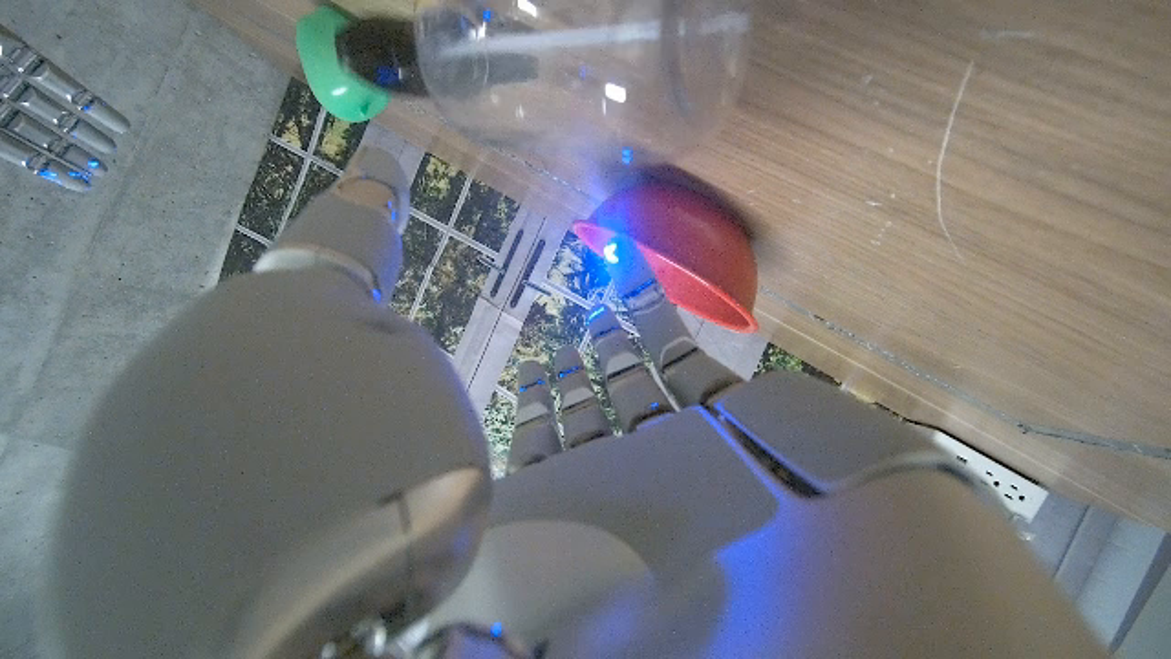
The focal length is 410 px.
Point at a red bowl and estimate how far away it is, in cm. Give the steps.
Position in the image: (687, 248)
Edges: (611, 196), (756, 292)
Size in the image = sqrt((756 - 611)^2 + (292 - 196)^2) = 174 px
Actual size ≈ 11.8 cm
Distance = focal length * actual size / size in the image = 410 * 11.8 / 174 = 27.8 cm
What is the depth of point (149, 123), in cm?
76.3
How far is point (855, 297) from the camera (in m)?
0.301
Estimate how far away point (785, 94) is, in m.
0.158
